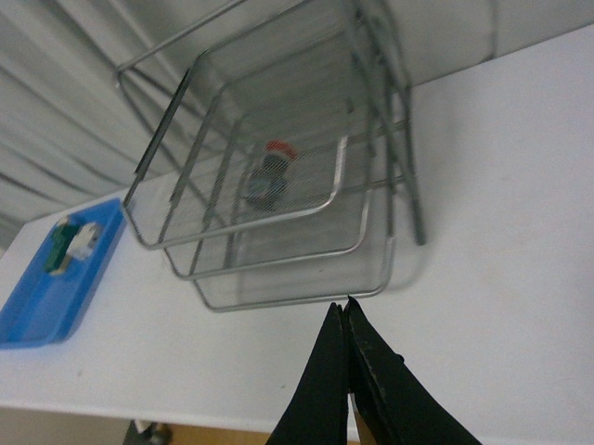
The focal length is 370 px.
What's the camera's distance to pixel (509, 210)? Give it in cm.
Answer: 38.4cm
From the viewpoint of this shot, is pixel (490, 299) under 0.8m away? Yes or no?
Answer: Yes
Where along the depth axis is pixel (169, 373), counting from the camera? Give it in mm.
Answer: 501mm
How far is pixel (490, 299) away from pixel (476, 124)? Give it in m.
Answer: 0.231m
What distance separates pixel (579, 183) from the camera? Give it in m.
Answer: 0.363m
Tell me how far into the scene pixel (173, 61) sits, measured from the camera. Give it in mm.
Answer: 534mm
